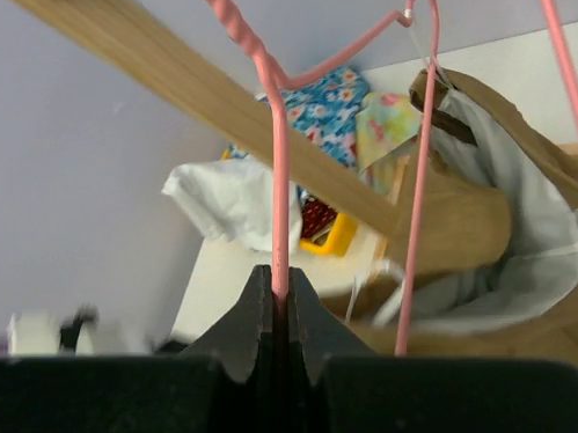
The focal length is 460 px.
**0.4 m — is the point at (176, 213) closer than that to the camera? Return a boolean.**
False

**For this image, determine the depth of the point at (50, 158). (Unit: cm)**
79.6 cm.

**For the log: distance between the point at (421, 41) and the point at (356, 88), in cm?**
Roughly 14.4 cm in a straight line.

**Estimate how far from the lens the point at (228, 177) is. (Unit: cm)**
Somewhere near 72.8 cm.

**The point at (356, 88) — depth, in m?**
Close to 0.780 m.

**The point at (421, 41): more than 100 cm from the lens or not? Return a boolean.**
False

